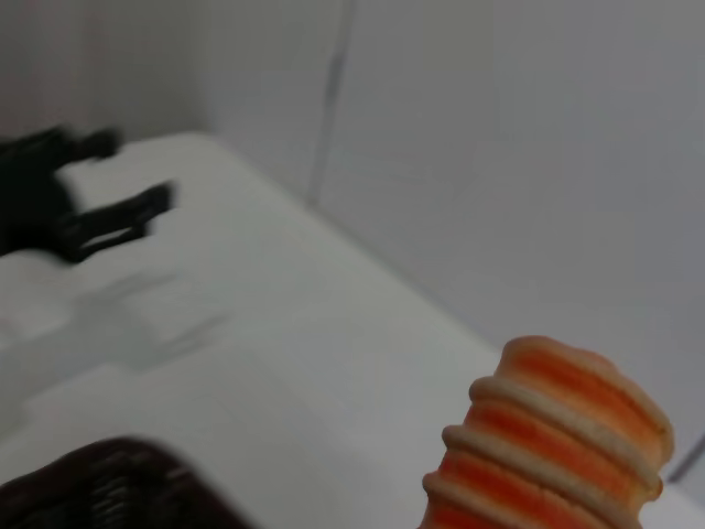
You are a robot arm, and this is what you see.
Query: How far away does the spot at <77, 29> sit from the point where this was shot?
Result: 88.0 cm
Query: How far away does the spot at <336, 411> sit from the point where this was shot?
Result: 51.7 cm
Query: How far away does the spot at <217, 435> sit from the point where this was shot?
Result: 47.4 cm
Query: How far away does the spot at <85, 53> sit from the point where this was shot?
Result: 89.6 cm
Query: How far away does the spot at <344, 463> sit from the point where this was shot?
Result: 48.1 cm
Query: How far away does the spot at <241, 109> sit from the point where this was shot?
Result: 75.4 cm
